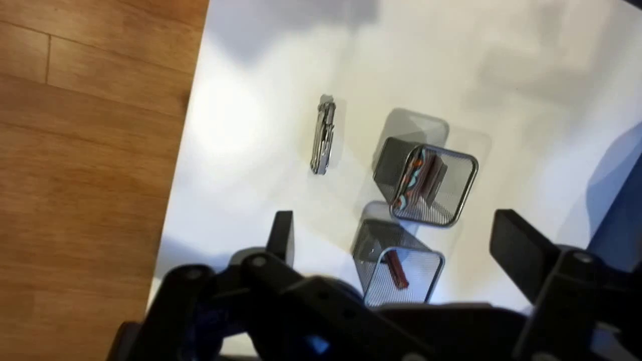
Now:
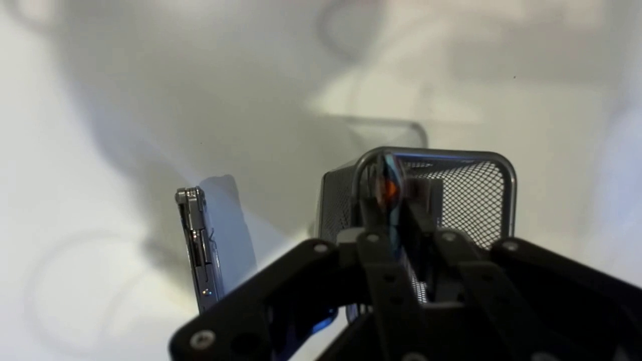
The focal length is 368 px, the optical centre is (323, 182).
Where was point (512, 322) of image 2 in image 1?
on the gripper
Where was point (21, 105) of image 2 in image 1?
[264, 38]
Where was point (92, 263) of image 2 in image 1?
[271, 124]
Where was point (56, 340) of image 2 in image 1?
[246, 155]
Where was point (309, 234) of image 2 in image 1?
[372, 142]
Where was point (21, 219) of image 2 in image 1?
[248, 94]
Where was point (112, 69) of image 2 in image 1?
[308, 30]
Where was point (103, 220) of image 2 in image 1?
[281, 105]
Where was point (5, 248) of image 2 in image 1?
[238, 106]
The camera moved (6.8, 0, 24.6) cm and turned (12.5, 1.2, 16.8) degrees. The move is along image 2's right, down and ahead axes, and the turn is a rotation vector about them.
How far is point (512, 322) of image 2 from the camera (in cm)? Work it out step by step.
In image 1: it moves with the camera, so can't triangulate
Estimated depth: about 8.0 cm
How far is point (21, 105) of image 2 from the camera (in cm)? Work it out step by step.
In image 1: (264, 38)
Lens distortion: small
Without the rotation = (264, 38) rotated by (-12.5, -1.2, -16.8) degrees = (234, 146)
Disparity in x = 234 - 21 = 213 px
Pixels from centre = 234 - 323 = -89 px
Depth = (focal length * move right - pixels from centre * move ahead) / disparity = (368 * 6.8 - (-89) * 24.6) / 213 = (2502.4 - (-2189.4)) / 213 = 4691.8 / 213 = 22.0 cm
